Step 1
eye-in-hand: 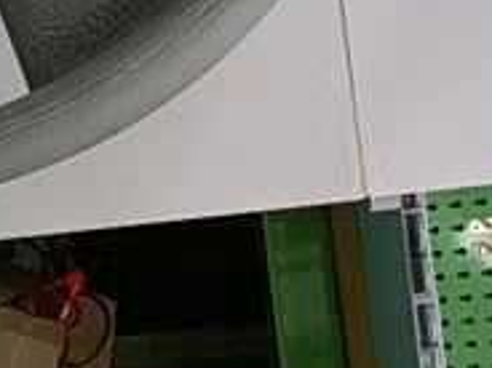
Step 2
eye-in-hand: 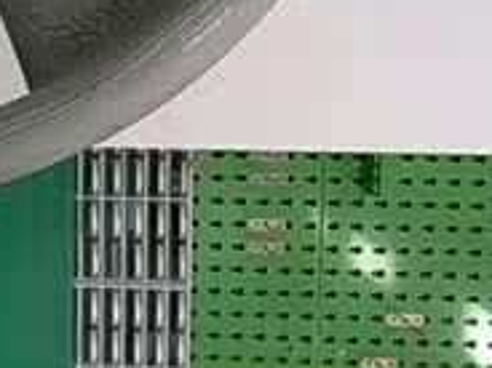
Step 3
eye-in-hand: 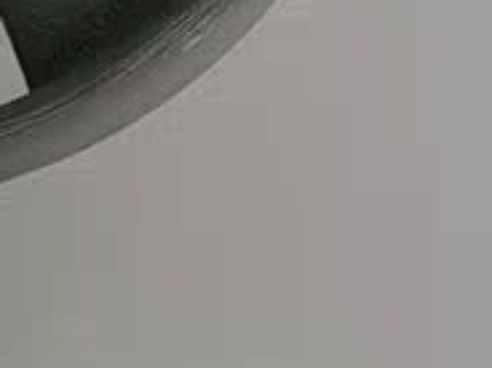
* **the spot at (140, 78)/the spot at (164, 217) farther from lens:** The spot at (164, 217)
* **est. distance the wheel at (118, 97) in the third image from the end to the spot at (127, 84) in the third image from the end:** 0.3cm
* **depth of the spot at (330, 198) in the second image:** 126.9cm
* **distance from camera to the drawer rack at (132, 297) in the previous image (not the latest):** 108.8cm
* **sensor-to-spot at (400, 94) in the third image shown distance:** 36.9cm
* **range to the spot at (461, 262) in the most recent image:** 36.4cm
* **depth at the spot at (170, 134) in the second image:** 36.4cm
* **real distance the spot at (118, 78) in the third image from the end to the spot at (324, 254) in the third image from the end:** 43.9cm
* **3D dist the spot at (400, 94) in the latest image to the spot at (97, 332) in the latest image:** 23.0cm
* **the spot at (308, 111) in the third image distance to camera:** 35.8cm
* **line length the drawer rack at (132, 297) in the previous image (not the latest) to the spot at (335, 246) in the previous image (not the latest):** 45.3cm
